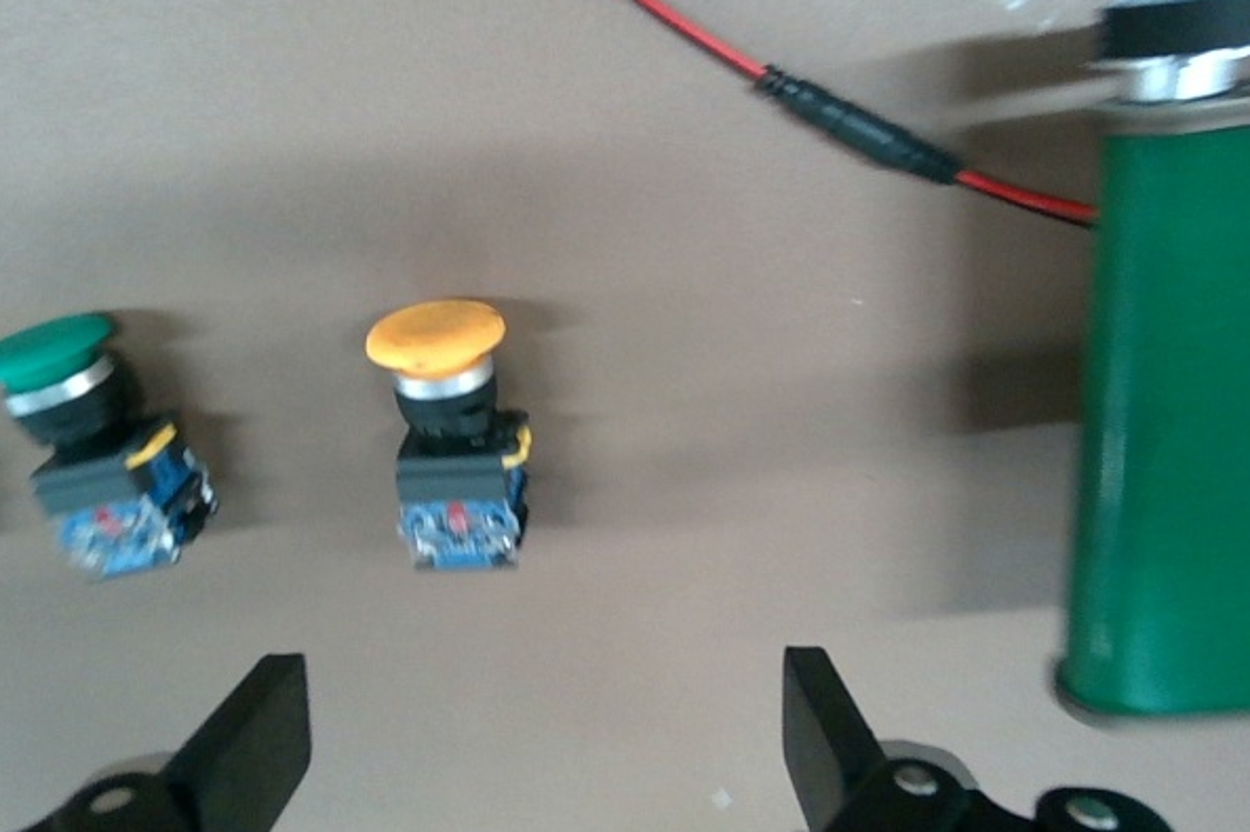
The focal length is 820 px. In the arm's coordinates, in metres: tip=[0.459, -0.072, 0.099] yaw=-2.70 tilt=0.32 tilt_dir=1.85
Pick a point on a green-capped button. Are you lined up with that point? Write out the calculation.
Green-capped button: pixel (38, 357)
Going straight down, the gripper lands at: (584, 423)
Gap right in the image ~ -0.152 m
Gap up in the image ~ 0.036 m
Image right, in the arm's axes = (cos(yaw), sin(yaw)) = (cos(-2.70), sin(-2.70)) = (-0.904, -0.427)
Image up, in the arm's axes = (-sin(yaw), cos(yaw)) = (0.427, -0.904)
Move = gap right * image right + gap up * image up = -0.152 * (-0.904, -0.427) + 0.036 * (0.427, -0.904) = (0.153, 0.032) m
Target = tip + move = (0.459, -0.072) + (0.153, 0.032) = (0.612, -0.040) m
Length of the move = sqrt(0.153**2 + 0.032**2) = 0.156 m
Lined up (within 0.02 m)? 0.156 >= 0.02, so no
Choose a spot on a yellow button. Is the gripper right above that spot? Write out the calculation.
Yellow button: pixel (441, 340)
Going straight down, the gripper lands at: (584, 423)
Gap right in the image ~ -0.037 m
Gap up in the image ~ 0.039 m
Image right, in the arm's axes = (cos(yaw), sin(yaw)) = (cos(-2.70), sin(-2.70)) = (-0.904, -0.427)
Image up, in the arm's axes = (-sin(yaw), cos(yaw)) = (0.427, -0.904)
Move = gap right * image right + gap up * image up = -0.037 * (-0.904, -0.427) + 0.039 * (0.427, -0.904) = (0.050, -0.019) m
Target = tip + move = (0.459, -0.072) + (0.050, -0.019) = (0.509, -0.091) m
Length of the move = sqrt(0.050**2 + (-0.019)**2) = 0.053 m
Lined up (within 0.02 m)? 0.053 >= 0.02, so no
